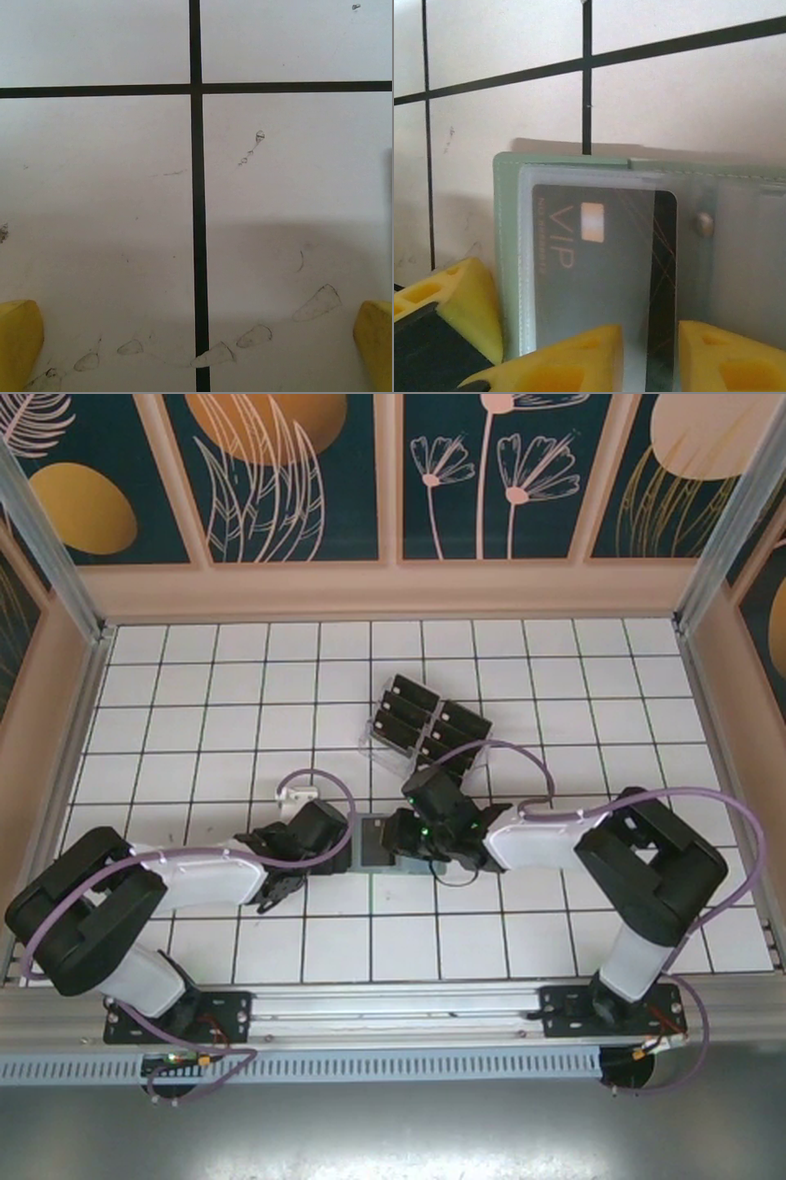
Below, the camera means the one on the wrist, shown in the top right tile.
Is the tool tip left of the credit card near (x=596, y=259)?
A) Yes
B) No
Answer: B
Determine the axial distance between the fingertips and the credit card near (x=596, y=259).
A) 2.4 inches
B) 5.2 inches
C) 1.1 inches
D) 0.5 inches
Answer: C
